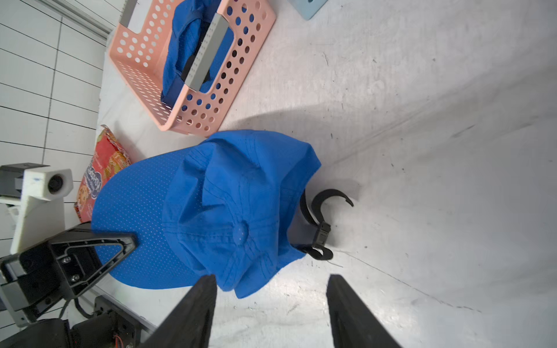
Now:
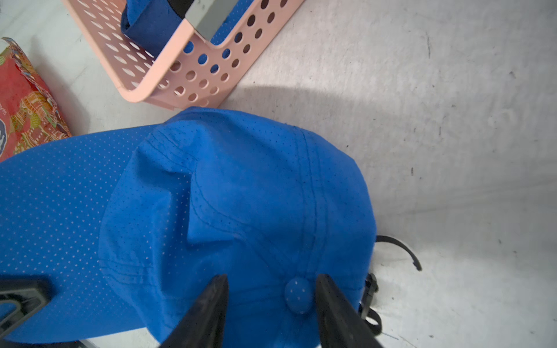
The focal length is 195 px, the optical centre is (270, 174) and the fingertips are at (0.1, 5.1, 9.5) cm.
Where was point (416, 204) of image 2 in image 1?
[338, 155]
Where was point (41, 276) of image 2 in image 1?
[133, 232]
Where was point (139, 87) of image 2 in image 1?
[166, 123]
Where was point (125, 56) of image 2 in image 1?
[162, 112]
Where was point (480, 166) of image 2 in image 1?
[369, 120]
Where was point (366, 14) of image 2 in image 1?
[290, 52]
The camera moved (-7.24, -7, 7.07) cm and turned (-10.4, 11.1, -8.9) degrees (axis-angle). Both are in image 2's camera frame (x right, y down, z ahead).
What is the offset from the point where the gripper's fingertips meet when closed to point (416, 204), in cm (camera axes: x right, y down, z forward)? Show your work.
In image 1: (338, 155)
Lens distortion: small
With the camera's turn undone = (338, 155) rotated by (10.4, -11.1, 8.9) degrees = (304, 128)
Shift in x = 304 - 416 = -112 px
Pixels from centre = 304 - 270 = 34 px
Depth = (focal length · move right - pixels from centre · move ahead) / shift = (195 · (-7.24) - 34 · 7.07) / (-112) = (-1411.8 - 240.38) / (-112) = -1652.18 / (-112) = 14.8 cm
Right of the camera ≈ 11.1 cm
Down from the camera ≈ 2.1 cm
Offset = (right, down, depth) - fingertips = (11.1, 2.1, 14.8) - (0.1, 5.1, 9.5) = (11.0, -3.0, 5.3) cm
Would the fingertips close on that exact spot? no
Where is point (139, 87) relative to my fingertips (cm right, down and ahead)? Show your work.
In image 1: (166, 123)
Lens distortion: small
With the camera's turn undone = (166, 123) rotated by (10.4, -11.1, 8.9) degrees = (114, 49)
Shift in y = 49 - 87 = -38 px
Pixels from centre = 49 - 174 = -125 px
Depth = (focal length · move down - pixels from centre · move ahead) / shift = (195 · (-7) - (-125) · 7.07) / (-38) = (-1365 - (-883.75)) / (-38) = -481.25 / (-38) = 12.7 cm
Right of the camera ≈ -8.5 cm
Down from the camera ≈ -5.3 cm
Offset = (right, down, depth) - fingertips = (-8.5, -5.3, 12.7) - (0.1, 5.1, 9.5) = (-8.6, -10.4, 3.2) cm
Would the fingertips close on that exact spot? no
